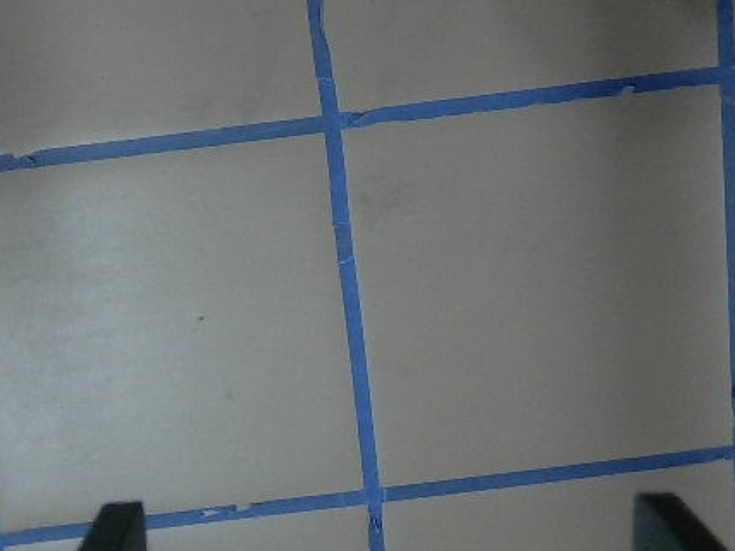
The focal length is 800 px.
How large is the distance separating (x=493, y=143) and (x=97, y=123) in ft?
0.763

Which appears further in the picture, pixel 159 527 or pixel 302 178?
pixel 159 527

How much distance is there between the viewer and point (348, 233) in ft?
1.572

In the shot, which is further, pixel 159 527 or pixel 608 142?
pixel 159 527

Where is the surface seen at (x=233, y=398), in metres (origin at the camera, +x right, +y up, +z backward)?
(-0.083, -0.076, -0.496)

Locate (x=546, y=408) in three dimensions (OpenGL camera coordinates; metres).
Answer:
(0.111, -0.083, -0.511)

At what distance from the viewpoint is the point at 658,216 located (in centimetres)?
48.9

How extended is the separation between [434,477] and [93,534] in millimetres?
402

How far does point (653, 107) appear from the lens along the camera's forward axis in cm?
47.5

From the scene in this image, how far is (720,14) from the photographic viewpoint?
46.6 cm

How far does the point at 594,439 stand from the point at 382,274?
17.1 cm

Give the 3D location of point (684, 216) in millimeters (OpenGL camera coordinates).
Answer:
(190, 36, -490)

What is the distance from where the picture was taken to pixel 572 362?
505mm

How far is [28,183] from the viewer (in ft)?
1.506

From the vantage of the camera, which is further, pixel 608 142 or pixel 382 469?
pixel 382 469

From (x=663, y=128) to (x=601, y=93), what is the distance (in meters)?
0.043

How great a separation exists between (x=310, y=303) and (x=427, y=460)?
4.93 inches

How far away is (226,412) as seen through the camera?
19.59 inches

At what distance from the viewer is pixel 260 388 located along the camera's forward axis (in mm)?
496

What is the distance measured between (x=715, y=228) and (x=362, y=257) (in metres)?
0.214

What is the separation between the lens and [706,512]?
1.748 feet
